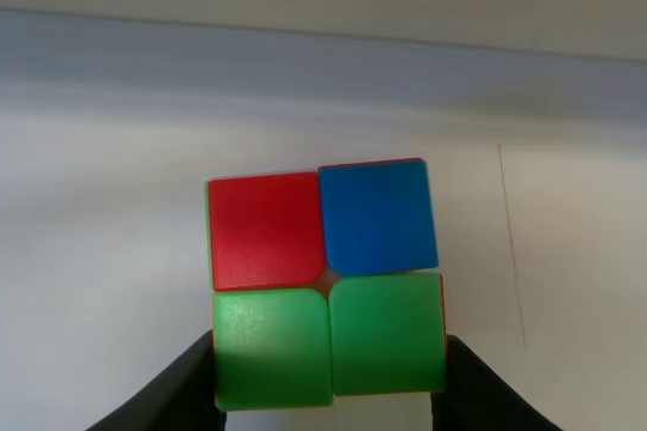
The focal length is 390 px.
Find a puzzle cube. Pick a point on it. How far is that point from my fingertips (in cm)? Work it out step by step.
Where the fingertips would meet: pixel (332, 339), depth: about 9.9 cm
Puzzle cube: pixel (376, 201), depth: about 8.4 cm
Forward = object depth - fingertip depth = 8.4 - 9.9 = -1.5 cm
Right of the fingertips: about 0.9 cm
Down from the fingertips: about -3.4 cm
Straight-line distance = sqrt(forward^2 + right^2 + down^2) = sqrt((-1.5)^2 + 0.9^2 + (-3.4)^2) = 3.8 cm
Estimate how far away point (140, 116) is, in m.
0.184
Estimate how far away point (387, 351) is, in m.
0.079
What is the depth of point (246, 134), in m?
0.185
